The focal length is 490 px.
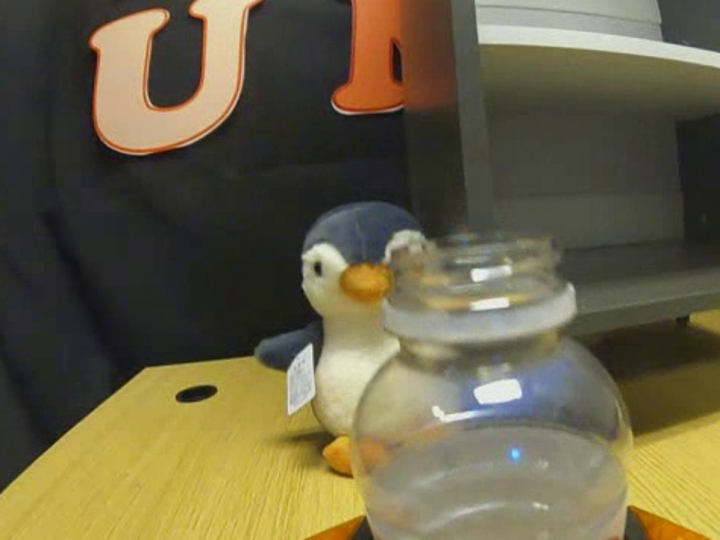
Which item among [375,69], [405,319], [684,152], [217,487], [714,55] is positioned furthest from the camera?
[375,69]

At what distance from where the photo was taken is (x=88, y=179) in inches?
28.47

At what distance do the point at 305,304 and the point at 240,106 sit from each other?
1.160 feet

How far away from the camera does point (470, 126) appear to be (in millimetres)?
259

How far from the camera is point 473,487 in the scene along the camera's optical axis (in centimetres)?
8.7

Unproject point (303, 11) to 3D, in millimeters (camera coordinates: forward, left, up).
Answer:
(668, 117, 458)

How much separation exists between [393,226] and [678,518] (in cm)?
29.4

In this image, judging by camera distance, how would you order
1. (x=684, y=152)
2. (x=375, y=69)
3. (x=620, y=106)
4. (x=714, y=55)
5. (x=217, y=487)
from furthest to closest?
1. (x=375, y=69)
2. (x=684, y=152)
3. (x=620, y=106)
4. (x=217, y=487)
5. (x=714, y=55)

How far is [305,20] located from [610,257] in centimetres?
59.9

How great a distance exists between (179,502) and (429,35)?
0.448 metres

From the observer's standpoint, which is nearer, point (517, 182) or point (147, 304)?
point (517, 182)

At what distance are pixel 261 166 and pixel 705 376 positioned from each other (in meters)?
0.653

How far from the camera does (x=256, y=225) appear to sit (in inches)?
28.08

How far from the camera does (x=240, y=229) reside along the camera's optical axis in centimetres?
71.6

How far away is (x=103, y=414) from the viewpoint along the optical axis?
531 millimetres

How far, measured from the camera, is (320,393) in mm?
367

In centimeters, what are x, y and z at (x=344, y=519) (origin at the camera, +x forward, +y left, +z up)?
(29.0, 2.0, -18.9)

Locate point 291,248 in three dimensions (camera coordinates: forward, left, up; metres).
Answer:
(0.717, 0.102, 0.037)

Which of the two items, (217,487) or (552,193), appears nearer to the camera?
(217,487)

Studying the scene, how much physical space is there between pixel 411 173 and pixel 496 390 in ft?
1.571

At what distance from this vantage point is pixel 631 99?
0.390 m

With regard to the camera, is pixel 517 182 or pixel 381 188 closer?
pixel 517 182

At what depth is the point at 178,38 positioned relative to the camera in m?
0.679
